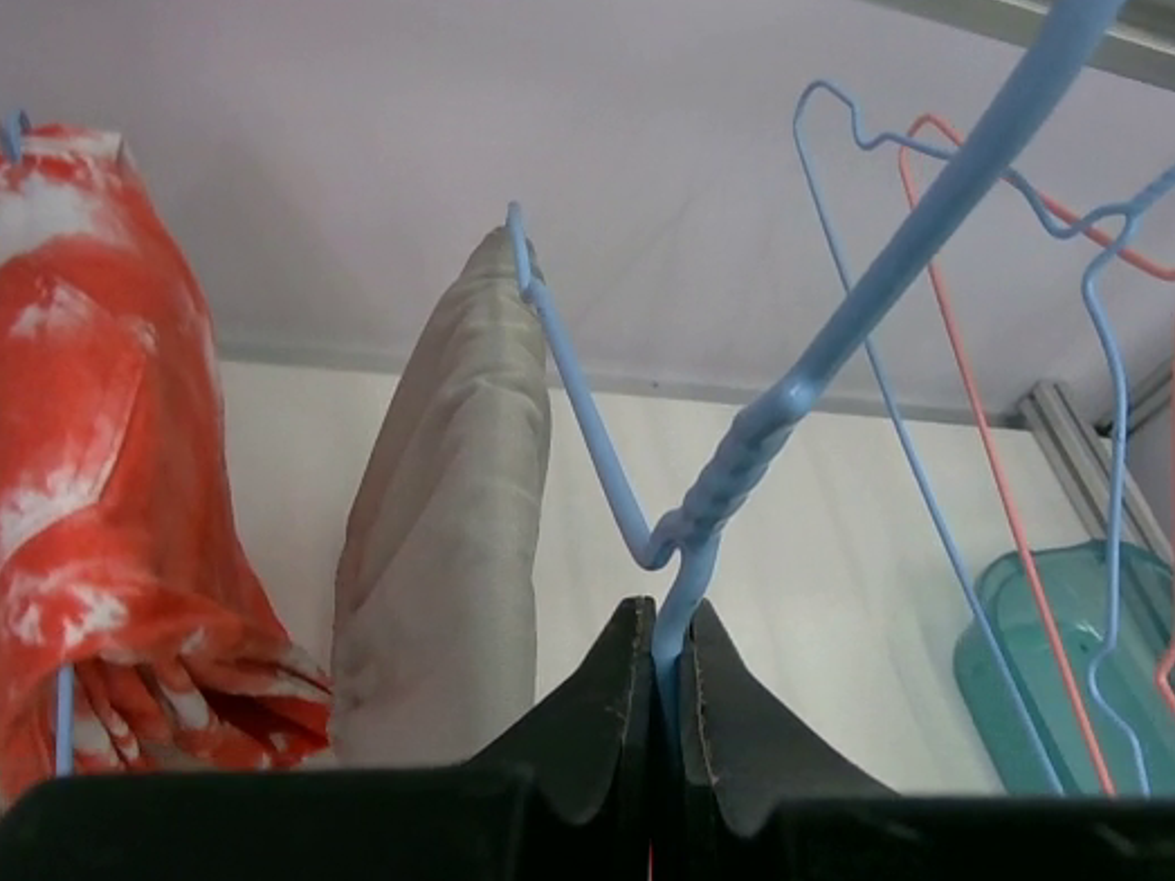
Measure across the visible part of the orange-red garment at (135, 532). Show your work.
Physical span ≈ 25.9 cm
Edges: (87, 131), (163, 755)
Apparent span = sqrt((163 - 87)^2 + (755 - 131)^2) = 629 px
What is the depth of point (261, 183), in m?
0.56
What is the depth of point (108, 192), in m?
0.35
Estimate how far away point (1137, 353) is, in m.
0.92
